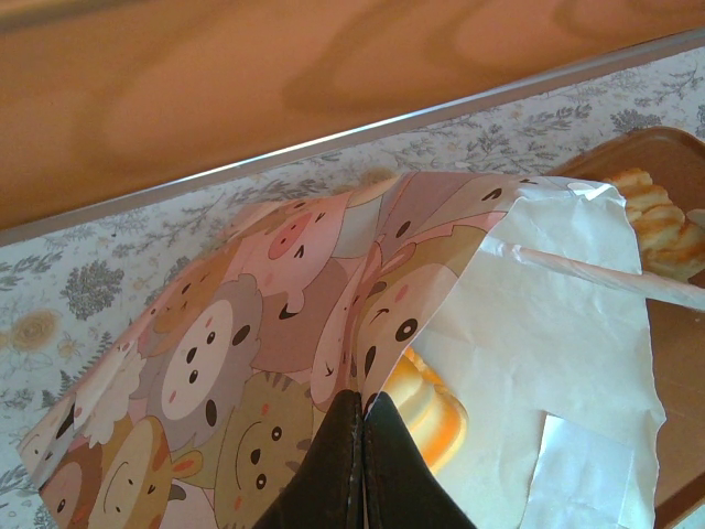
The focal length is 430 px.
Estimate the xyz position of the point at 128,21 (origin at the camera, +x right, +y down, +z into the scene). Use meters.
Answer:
(-0.189, -0.204, 0.357)

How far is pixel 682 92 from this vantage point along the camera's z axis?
51.2cm

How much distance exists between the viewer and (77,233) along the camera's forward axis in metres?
0.442

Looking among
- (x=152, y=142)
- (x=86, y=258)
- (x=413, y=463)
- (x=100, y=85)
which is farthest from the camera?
(x=152, y=142)

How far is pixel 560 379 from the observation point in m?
0.189

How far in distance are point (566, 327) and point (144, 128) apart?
1.415 ft

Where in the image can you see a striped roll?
[652, 215]

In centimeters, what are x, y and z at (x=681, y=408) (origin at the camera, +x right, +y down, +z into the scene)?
(24.9, 11.0, 32.3)

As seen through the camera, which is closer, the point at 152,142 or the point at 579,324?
the point at 579,324

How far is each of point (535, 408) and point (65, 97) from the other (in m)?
0.451

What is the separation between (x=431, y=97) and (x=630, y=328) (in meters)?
0.417

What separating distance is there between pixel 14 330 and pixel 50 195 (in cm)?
15.5

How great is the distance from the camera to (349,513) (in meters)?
0.055

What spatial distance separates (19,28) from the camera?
33.5 cm

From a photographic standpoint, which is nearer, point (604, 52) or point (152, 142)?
point (152, 142)

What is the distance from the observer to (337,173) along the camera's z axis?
47.0 centimetres

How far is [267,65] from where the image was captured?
0.431 m

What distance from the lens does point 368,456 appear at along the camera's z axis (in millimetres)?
66
